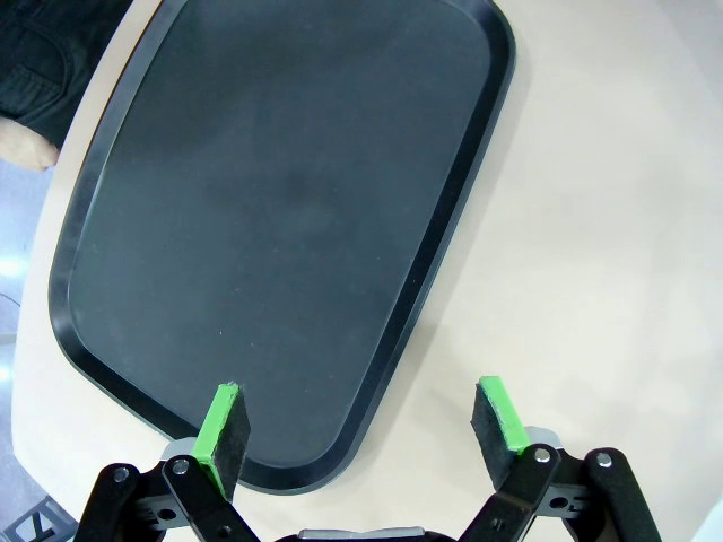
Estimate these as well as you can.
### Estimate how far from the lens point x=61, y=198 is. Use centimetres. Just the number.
27.5

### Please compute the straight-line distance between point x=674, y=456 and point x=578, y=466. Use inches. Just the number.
7.5

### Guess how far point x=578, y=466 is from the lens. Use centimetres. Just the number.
9.3

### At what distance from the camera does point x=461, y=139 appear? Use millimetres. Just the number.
217

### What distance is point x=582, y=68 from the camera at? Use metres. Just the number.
0.206

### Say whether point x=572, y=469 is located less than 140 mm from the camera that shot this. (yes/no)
yes

